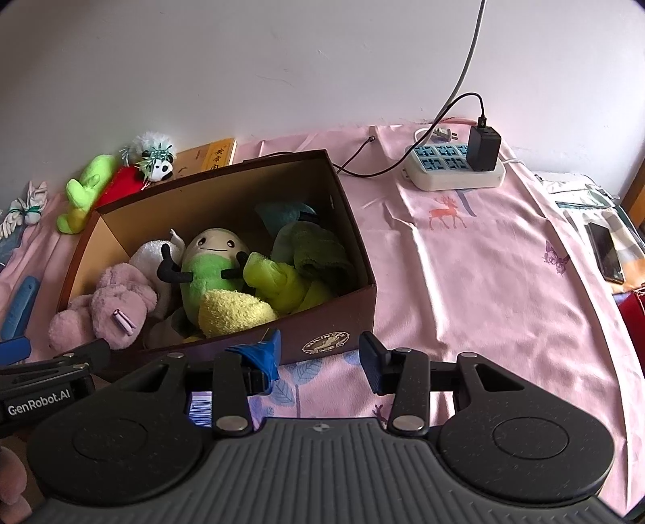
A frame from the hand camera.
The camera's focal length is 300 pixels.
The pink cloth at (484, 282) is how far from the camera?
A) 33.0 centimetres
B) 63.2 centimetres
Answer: A)
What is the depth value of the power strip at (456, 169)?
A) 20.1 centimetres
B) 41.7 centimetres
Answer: B)
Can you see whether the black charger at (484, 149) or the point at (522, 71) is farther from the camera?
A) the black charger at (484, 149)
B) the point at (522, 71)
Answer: B)
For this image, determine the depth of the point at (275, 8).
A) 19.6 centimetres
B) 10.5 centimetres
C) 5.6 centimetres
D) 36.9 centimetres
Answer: D)
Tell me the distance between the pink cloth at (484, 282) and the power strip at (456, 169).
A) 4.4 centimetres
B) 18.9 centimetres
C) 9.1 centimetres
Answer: B)
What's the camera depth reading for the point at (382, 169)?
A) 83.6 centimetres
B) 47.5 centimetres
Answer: B)
